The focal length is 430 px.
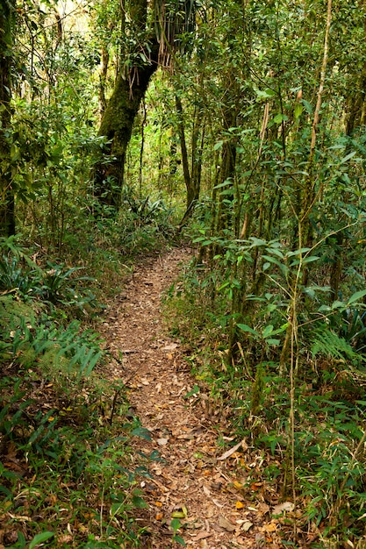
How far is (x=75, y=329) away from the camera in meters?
3.51

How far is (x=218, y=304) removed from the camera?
195 inches

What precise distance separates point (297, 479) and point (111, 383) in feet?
5.26

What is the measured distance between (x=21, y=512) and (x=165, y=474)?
47.4 inches

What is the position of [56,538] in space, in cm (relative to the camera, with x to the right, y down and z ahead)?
(-64, 134, 217)

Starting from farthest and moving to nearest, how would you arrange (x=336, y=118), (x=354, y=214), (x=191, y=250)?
(x=191, y=250), (x=336, y=118), (x=354, y=214)

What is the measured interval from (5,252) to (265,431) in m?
3.18

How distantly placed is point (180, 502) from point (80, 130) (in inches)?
194

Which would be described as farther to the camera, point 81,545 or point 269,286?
point 269,286

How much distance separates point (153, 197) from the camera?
30.0 feet

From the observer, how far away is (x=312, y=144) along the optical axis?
267cm

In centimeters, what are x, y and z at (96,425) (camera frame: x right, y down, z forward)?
(-65, 112, 316)

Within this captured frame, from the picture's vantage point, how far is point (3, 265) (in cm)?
397

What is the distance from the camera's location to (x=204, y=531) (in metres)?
2.75

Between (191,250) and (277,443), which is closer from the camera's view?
(277,443)

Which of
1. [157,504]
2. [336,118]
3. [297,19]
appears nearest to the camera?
[157,504]

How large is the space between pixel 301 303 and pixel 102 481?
2054mm

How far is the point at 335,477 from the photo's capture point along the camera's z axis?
2.74 meters

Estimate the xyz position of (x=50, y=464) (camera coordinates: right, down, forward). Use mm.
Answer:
(-805, 1155, 2586)

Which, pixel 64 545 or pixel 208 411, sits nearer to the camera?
pixel 64 545

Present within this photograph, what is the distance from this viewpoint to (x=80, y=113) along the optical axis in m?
6.48

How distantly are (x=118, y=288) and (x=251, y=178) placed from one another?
272cm

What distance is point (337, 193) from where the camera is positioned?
3.81 metres
